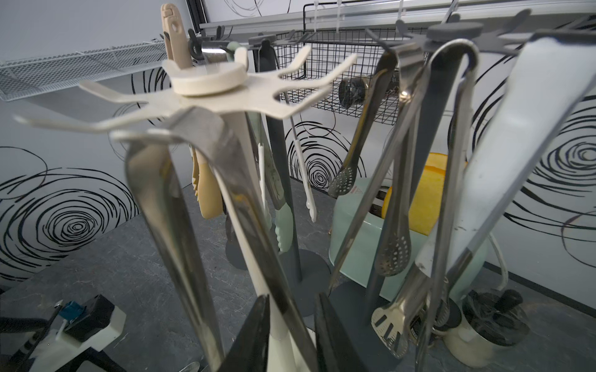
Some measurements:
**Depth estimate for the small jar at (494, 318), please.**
27cm

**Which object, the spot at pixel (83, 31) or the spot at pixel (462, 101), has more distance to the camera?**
the spot at pixel (83, 31)

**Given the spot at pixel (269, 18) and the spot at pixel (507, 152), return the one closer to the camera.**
the spot at pixel (507, 152)

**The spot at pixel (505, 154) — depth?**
10cm

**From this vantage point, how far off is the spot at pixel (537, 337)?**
34cm

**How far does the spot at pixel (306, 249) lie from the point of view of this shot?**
50cm

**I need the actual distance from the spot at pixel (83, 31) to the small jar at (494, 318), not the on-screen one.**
93cm

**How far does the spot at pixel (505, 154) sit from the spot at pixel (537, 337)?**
45cm

